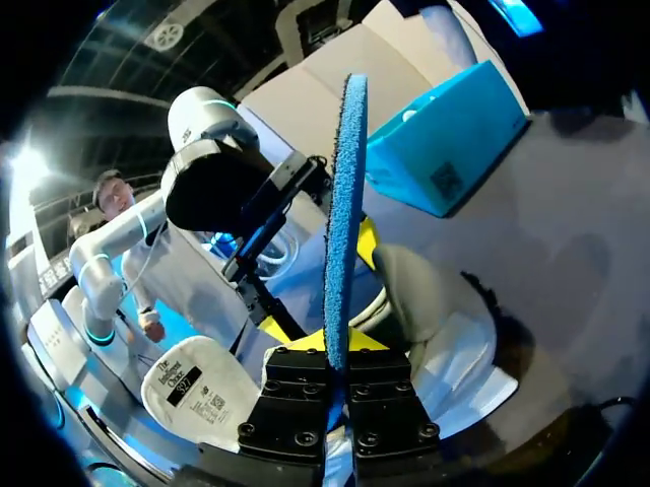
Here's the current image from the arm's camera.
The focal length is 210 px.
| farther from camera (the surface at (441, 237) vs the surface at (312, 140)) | The surface at (312, 140) |
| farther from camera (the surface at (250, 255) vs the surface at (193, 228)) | The surface at (250, 255) |
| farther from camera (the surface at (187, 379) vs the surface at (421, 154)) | The surface at (421, 154) |
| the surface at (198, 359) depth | 11.2 cm |
